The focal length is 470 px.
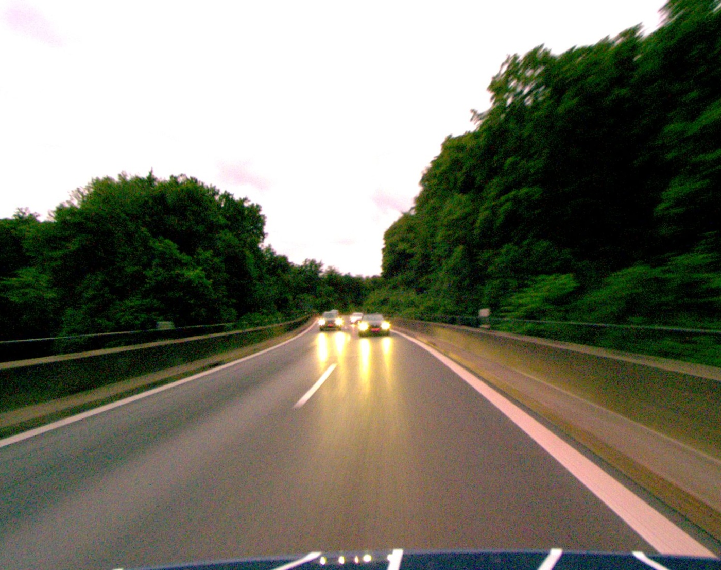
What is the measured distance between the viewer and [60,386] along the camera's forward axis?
29.9 feet

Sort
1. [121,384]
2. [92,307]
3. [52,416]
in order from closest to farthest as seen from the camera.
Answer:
[52,416] → [121,384] → [92,307]

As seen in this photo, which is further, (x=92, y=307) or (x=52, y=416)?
(x=92, y=307)

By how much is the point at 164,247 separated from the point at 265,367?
4271 cm

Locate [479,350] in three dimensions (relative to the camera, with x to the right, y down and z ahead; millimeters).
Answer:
(3582, 1977, 13644)

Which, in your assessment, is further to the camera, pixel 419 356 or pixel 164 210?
pixel 164 210

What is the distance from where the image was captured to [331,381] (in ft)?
37.7

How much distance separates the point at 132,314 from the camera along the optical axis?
5081 centimetres

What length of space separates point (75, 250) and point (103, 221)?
8.02 m

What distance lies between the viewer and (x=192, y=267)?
5393 centimetres

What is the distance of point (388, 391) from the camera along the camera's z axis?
31.7 feet

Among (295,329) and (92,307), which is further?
(92,307)

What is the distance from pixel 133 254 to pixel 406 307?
1340 inches

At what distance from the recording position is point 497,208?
161 feet

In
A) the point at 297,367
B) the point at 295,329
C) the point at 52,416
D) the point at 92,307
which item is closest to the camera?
the point at 52,416

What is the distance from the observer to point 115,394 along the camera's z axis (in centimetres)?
1030

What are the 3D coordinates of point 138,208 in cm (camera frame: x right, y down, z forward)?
(-2621, -894, 5923)

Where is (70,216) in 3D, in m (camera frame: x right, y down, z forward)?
(-35.60, -8.19, 61.99)

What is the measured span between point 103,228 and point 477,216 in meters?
47.4

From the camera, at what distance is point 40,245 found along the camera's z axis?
6318 centimetres

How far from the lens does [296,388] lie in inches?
425

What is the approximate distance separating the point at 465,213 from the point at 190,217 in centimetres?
3475

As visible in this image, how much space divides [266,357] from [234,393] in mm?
8465
